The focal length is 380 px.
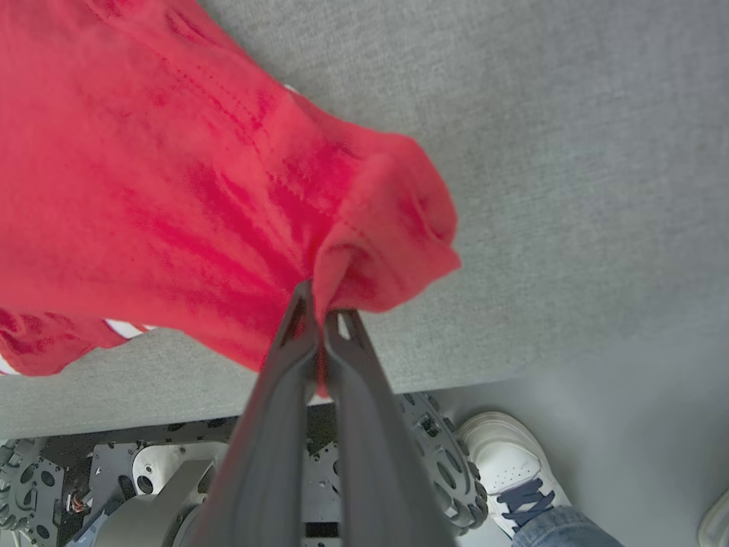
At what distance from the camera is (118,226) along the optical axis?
0.139 meters

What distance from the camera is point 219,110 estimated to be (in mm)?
126

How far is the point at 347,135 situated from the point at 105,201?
0.332ft

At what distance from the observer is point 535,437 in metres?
0.532

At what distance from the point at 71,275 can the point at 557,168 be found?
20.2 centimetres

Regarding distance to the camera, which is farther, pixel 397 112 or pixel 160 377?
pixel 160 377

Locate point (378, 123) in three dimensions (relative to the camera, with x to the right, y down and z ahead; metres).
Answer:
(0.005, -0.057, 0.141)

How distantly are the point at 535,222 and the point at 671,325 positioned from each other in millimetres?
66

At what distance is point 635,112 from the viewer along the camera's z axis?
0.449 ft

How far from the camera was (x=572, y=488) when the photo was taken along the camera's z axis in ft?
1.780

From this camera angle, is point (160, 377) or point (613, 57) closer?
point (613, 57)

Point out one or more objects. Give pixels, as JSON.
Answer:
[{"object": "garment", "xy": [386, 229]}]

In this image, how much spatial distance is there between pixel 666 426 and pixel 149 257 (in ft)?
2.098

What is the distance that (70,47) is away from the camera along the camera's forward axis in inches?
4.86

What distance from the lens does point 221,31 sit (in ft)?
0.420

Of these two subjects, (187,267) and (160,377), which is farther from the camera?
(160,377)

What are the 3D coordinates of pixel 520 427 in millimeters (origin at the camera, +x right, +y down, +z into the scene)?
(205, 204, 516)

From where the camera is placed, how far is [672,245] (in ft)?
0.481
